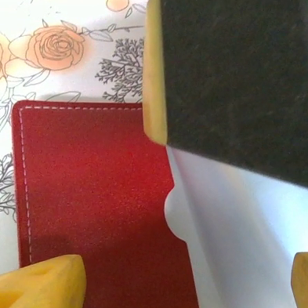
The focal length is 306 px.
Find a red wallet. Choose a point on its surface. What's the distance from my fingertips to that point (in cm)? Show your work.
Where the fingertips would meet: pixel (188, 267), depth ~ 9.4 cm
Red wallet: pixel (87, 203), depth ~ 12.1 cm
Forward = object depth - fingertip depth = 12.1 - 9.4 = 2.7 cm
Right of the fingertips ~ -4.0 cm
Down from the fingertips ~ -1.5 cm
Total distance = sqrt(forward**2 + right**2 + down**2) = sqrt(2.7**2 + (-4.0)**2 + (-1.5)**2) = 5.1 cm
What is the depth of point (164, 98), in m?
0.06
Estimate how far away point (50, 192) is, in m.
0.12
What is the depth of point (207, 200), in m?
0.13
